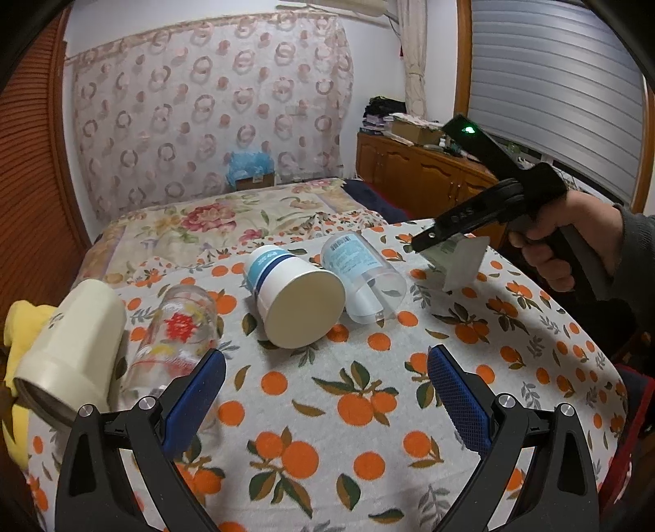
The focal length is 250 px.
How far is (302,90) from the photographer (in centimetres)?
158.0

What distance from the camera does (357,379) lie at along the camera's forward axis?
0.608 feet

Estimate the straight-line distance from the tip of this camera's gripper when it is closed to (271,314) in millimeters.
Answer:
58

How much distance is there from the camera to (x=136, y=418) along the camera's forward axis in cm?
5.2

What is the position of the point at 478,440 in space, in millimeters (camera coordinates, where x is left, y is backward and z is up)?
(-49, -58, -52)

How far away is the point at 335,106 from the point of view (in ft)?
5.703

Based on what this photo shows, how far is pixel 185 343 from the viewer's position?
5.44 inches

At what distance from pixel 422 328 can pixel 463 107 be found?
6.601 ft

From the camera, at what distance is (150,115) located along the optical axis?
1204mm

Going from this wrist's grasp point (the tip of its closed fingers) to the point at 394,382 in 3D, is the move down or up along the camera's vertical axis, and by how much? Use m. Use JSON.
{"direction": "down", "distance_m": 0.047}

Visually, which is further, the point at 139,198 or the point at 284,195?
the point at 139,198

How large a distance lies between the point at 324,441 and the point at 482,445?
119 mm

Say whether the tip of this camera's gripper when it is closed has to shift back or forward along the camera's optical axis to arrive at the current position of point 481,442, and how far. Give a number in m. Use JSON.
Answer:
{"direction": "back", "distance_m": 0.075}

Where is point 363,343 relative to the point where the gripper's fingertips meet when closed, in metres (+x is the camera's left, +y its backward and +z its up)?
(-0.032, -0.083, -0.022)

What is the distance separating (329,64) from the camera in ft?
4.910

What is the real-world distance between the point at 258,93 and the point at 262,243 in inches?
57.56

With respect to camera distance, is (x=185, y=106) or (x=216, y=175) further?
(x=216, y=175)

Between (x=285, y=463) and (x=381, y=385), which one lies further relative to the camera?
(x=381, y=385)

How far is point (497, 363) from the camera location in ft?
0.626

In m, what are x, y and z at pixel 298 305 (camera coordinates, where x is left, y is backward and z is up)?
(0.021, -0.183, -0.020)

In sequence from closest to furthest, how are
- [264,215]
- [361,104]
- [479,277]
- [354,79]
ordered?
[479,277], [264,215], [354,79], [361,104]

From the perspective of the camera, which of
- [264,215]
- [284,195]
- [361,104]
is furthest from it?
[361,104]

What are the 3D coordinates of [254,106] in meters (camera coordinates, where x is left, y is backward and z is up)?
(0.560, -1.544, 1.315)

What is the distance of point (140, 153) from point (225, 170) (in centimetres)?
74.2

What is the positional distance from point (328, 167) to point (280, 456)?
2194 millimetres

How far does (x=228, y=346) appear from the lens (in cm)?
20.3

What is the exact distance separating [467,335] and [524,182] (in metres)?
0.154
